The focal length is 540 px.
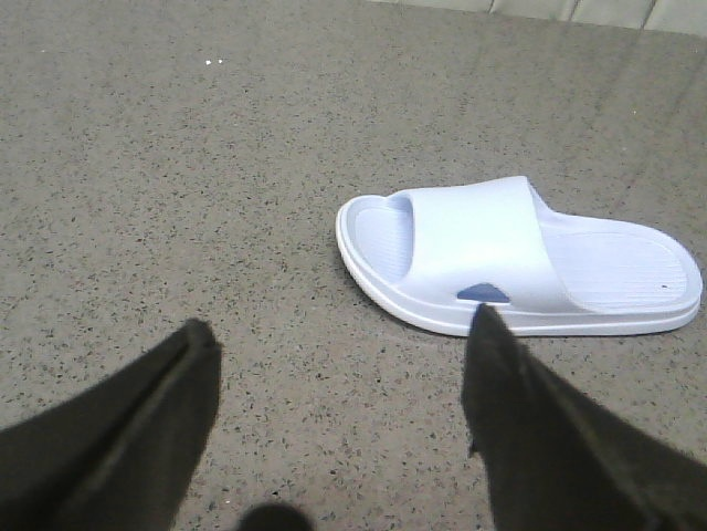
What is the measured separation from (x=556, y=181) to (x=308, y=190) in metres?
0.207

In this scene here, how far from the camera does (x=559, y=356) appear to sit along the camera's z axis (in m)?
0.328

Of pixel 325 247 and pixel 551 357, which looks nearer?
pixel 551 357

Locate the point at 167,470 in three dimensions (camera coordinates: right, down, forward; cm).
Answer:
(-3.0, 3.7, 8.7)

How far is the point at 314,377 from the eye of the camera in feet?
0.985

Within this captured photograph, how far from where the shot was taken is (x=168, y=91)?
48.7 cm

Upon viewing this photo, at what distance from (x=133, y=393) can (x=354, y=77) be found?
1.620 feet

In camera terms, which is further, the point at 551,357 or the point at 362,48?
the point at 362,48

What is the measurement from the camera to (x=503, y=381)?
9.9 cm

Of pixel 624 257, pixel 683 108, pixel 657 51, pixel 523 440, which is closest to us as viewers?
pixel 523 440

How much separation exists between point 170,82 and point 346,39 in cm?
20.1

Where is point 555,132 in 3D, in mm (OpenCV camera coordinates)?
(186, -101, 506)

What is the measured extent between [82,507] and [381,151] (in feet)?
1.344

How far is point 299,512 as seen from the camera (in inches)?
9.89

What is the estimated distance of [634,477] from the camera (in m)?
0.067

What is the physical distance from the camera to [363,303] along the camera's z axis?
341mm

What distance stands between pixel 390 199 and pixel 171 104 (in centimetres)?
22.6

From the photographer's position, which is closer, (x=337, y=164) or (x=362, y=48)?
(x=337, y=164)

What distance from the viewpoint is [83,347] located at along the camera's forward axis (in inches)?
11.80

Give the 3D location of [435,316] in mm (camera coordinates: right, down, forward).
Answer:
(48, 45, 321)

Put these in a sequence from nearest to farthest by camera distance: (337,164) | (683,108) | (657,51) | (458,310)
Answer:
(458,310) → (337,164) → (683,108) → (657,51)

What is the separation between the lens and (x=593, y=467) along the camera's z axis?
7.2cm
